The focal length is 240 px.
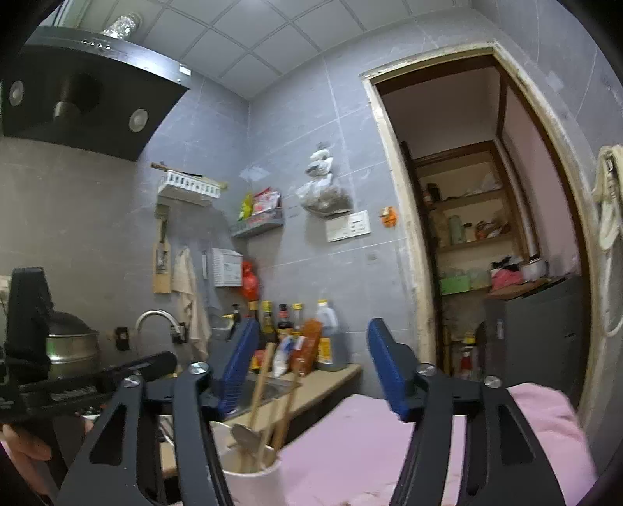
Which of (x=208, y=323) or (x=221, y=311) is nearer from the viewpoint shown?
(x=208, y=323)

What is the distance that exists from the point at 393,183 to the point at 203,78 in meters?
1.266

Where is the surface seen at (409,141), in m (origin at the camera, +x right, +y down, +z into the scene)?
(0.932, -1.099, 1.898)

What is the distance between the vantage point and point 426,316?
0.706m

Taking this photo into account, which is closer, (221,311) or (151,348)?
(151,348)

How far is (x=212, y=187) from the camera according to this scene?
906 mm

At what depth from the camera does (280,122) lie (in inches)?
44.99

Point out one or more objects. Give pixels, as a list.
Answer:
- holder (253, 482)
- pot (70, 346)

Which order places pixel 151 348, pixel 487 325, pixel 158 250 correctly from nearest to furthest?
pixel 151 348 < pixel 158 250 < pixel 487 325

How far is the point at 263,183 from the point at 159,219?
0.557 meters

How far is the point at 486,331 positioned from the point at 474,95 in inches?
69.96

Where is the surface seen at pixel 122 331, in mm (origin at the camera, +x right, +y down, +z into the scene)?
(-603, 230, 575)

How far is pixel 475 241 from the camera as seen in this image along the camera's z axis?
160.2cm

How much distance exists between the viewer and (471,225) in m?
1.676

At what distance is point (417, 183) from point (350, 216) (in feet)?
3.763

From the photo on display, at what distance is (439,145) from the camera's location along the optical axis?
1.742m

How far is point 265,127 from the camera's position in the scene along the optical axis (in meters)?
1.212

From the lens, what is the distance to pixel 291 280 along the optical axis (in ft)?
3.301
